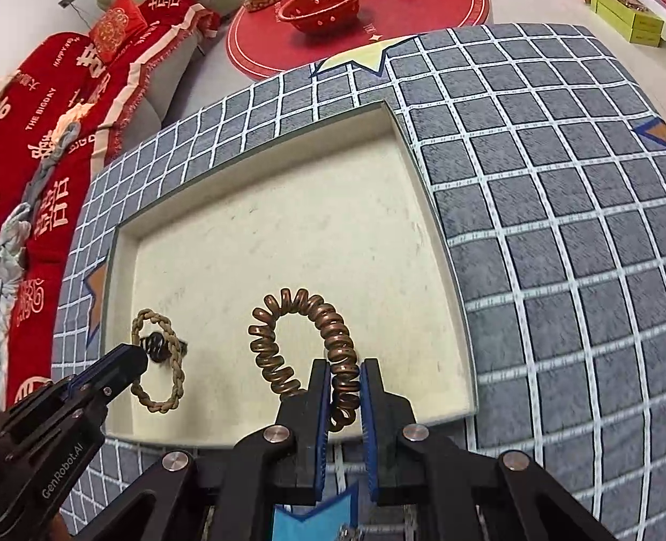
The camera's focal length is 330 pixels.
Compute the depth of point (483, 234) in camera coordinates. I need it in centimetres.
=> 19 centimetres
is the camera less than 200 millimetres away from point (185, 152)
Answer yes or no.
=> No
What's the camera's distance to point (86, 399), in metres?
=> 0.12 metres
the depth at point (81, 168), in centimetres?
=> 82 centimetres
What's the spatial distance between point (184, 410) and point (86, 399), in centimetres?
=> 11 centimetres
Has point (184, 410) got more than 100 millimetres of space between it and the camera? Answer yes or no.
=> Yes
